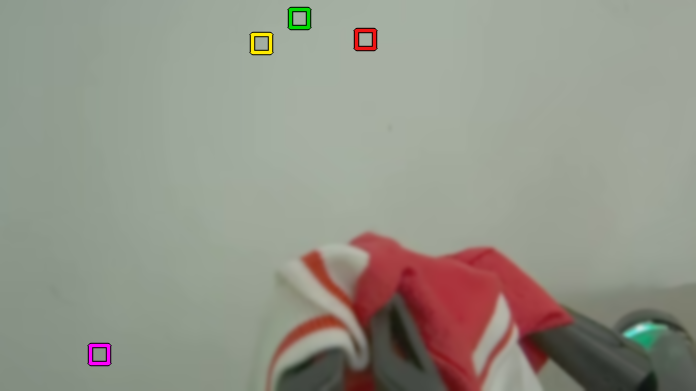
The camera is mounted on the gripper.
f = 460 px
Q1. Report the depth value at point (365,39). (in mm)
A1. 614 mm

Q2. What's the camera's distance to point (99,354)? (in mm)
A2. 546 mm

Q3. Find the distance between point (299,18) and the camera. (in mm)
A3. 563 mm

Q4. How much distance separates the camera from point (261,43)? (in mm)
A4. 550 mm

